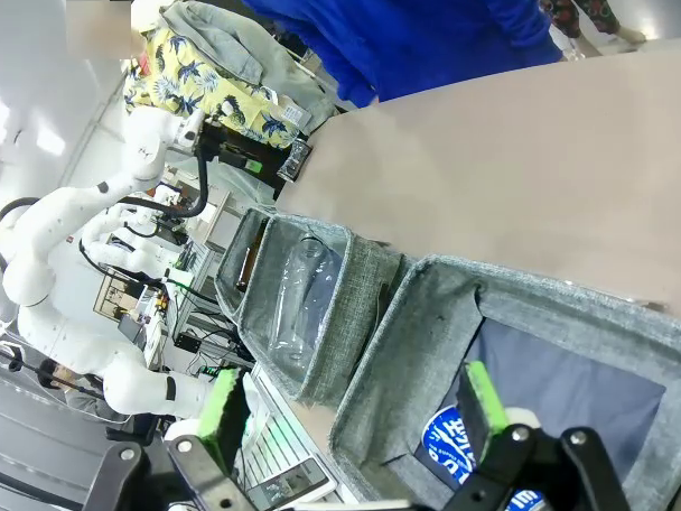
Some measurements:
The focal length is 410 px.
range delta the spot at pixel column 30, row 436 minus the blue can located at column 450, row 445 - 236.3 cm
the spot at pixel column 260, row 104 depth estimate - 109.4 cm
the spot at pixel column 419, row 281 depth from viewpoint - 38.0 cm
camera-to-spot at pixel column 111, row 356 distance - 81.3 cm
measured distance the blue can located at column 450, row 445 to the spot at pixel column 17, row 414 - 421.5 cm
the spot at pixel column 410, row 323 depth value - 39.2 cm
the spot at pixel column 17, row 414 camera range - 272.2 cm
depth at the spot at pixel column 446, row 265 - 35.9 cm
